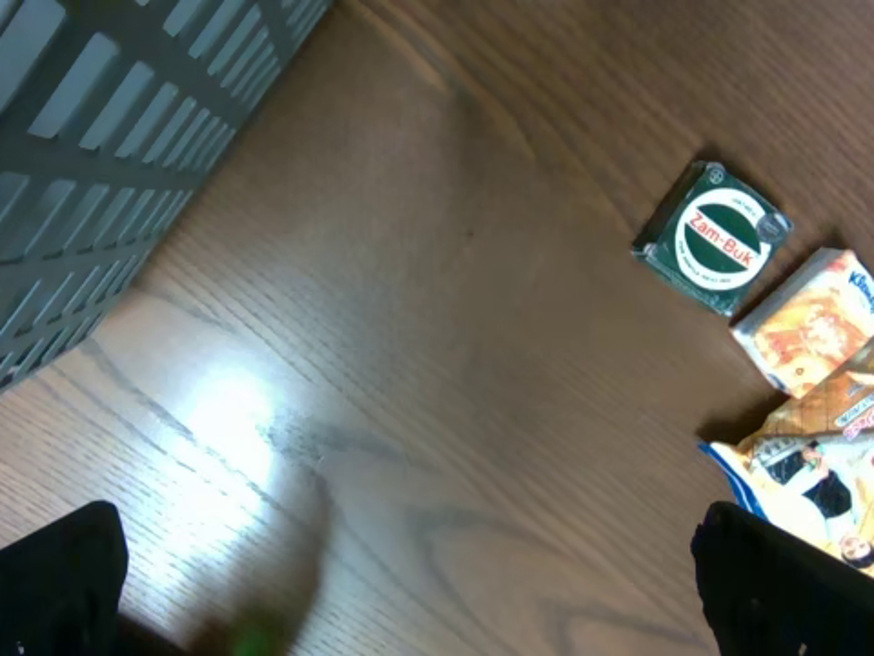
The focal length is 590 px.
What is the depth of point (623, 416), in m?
0.365
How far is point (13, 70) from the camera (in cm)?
10.5
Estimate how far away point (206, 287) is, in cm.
34.2
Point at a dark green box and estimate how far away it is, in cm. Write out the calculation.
Location: (711, 239)
Endpoints: (677, 286), (747, 188)
Span in pixels = sqrt((747 - 677)^2 + (286 - 188)^2) = 120 px
True span ≈ 6.5 cm
Distance from the camera = focal length * true span / span in pixels = 590 * 6.5 / 120 = 32.0 cm
